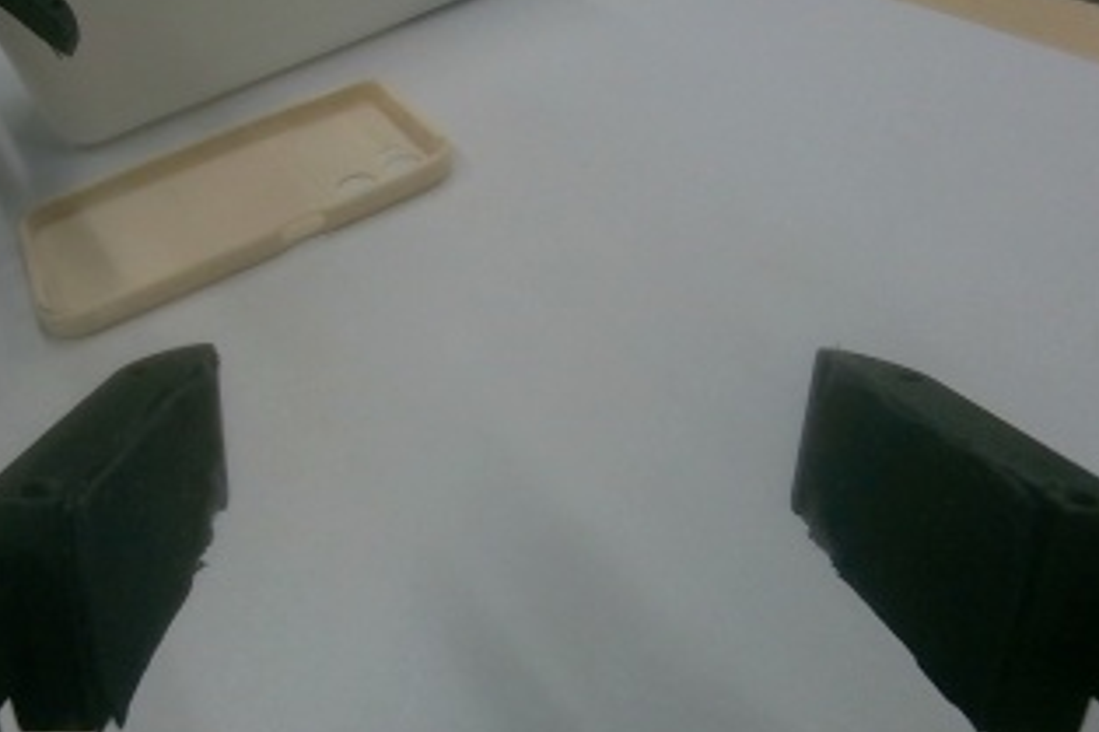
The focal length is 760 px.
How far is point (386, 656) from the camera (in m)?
0.181
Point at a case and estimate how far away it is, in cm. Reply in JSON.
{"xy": [232, 194], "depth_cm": 31.0}
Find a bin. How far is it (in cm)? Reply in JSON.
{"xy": [239, 5], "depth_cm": 34.1}
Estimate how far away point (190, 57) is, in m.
0.344
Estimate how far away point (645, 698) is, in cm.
16.9
